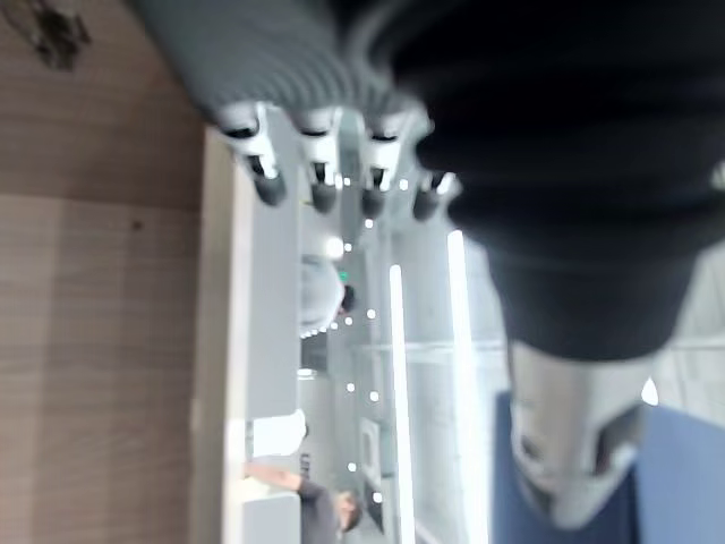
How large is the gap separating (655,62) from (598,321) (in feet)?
0.183

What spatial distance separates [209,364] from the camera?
194mm

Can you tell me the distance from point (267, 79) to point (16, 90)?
34.5cm

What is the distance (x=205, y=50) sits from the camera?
0.209 ft

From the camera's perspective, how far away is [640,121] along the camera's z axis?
48 mm

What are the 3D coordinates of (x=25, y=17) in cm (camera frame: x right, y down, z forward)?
(-21.0, -15.8, 20.1)

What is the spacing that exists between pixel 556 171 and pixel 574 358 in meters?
0.061

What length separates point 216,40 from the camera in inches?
2.39

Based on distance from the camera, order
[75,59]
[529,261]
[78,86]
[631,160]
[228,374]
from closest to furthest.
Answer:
[631,160] < [529,261] < [228,374] < [75,59] < [78,86]

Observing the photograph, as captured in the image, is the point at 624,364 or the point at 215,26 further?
the point at 624,364

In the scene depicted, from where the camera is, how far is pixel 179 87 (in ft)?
0.877

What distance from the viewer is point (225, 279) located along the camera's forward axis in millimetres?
195

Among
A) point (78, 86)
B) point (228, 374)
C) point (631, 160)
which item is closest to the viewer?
point (631, 160)

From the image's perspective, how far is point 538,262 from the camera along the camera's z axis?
0.074m

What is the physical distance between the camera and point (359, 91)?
2.56 inches

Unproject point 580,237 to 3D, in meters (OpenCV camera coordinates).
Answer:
(0.039, -0.008, 0.064)

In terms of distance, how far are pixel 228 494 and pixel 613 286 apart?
195mm

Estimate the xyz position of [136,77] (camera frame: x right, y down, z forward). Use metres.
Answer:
(-0.175, -0.149, 0.256)

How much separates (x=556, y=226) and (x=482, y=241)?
16 mm

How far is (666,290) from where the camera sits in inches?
2.84

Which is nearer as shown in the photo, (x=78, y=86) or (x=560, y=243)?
(x=560, y=243)

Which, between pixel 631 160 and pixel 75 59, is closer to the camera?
pixel 631 160

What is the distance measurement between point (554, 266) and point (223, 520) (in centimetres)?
19.5
